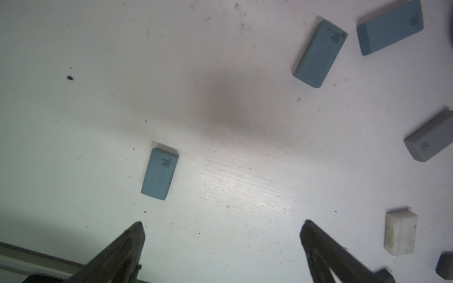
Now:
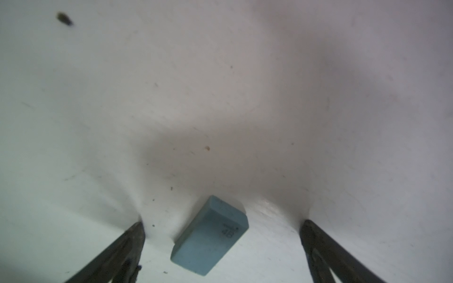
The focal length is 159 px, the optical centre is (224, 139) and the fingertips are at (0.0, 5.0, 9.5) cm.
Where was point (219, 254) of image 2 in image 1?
[166, 180]
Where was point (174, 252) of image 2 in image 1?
[142, 187]
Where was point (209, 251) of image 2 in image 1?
[159, 179]
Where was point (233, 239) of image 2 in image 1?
[170, 167]
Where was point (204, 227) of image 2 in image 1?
[152, 163]
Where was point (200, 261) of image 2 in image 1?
[157, 188]
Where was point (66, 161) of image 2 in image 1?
[77, 147]
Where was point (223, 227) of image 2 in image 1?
[162, 161]
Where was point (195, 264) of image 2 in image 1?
[155, 191]
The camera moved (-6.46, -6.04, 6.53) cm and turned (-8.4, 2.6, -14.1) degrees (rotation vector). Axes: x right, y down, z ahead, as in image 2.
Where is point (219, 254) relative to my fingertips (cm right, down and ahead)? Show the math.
In image 1: (166, 180)
Lens distortion: small
Corrected for the turn = (166, 180) rotated by (8.4, -2.6, 14.1) degrees = (154, 141)
Shift in y = 141 − 254 = -113 px
Pixels from centre = 141 − 139 = 2 px
Depth = (focal length × move down − pixels from centre × move ahead) / shift = (159 × (-6.04) − 2 × 6.53) / (-113) = (-960.36 − 13.06) / (-113) = -973.42 / (-113) = 8.6 cm
Right of the camera ≈ -0.3 cm
Down from the camera ≈ 5.8 cm
Offset = (right, down, depth) − fingertips = (-0.3, 5.8, 8.6) − (0.0, 5.0, 9.5) = (-0.3, 0.8, -0.9) cm
Between the fingers? yes
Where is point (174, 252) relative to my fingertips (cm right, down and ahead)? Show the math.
In image 1: (142, 187)
Lens distortion: small
Corrected for the turn = (142, 187) rotated by (8.4, -2.6, 14.1) degrees = (128, 142)
Shift in y = 142 − 252 = -110 px
Pixels from centre = 142 − 139 = 3 px
Depth = (focal length × move down − pixels from centre × move ahead) / shift = (159 × (-6.04) − 3 × 6.53) / (-110) = (-960.36 − 19.59) / (-110) = -979.95 / (-110) = 8.9 cm
Right of the camera ≈ -2.8 cm
Down from the camera ≈ 5.9 cm
Offset = (right, down, depth) − fingertips = (-2.8, 5.9, 8.9) − (0.0, 5.0, 9.5) = (-2.8, 0.9, -0.6) cm
Between the fingers? maybe
